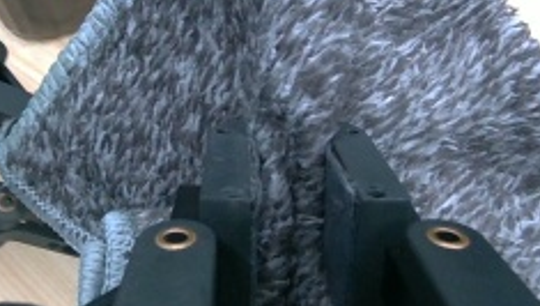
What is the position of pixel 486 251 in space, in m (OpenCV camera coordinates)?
(0.029, 0.013, 0.070)

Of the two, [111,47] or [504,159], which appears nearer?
[111,47]

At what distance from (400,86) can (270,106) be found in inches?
1.54

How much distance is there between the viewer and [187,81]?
10.0cm

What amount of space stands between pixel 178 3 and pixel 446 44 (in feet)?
0.23

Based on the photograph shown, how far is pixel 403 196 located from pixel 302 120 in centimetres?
2.9

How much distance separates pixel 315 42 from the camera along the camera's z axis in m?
0.12

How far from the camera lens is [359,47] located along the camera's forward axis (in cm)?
11.1

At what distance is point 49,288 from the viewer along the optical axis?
212 mm

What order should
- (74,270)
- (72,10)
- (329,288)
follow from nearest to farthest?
(329,288)
(74,270)
(72,10)

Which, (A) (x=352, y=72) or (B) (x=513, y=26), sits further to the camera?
(B) (x=513, y=26)

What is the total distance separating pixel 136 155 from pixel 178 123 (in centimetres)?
1.1

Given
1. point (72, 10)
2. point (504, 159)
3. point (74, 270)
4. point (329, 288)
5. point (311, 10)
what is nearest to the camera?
point (329, 288)

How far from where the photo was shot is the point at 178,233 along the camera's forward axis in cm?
7.3

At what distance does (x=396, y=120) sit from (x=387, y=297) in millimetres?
54

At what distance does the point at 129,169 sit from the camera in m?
0.10

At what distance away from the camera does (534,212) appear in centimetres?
14.2

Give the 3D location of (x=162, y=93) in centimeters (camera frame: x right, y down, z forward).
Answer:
(-2.2, -1.2, 10.0)

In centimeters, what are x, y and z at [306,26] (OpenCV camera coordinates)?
(0.9, -3.1, 12.0)

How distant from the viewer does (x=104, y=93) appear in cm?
9.4

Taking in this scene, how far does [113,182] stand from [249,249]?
0.04 meters

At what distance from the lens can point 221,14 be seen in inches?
3.83

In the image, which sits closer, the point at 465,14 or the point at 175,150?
the point at 175,150
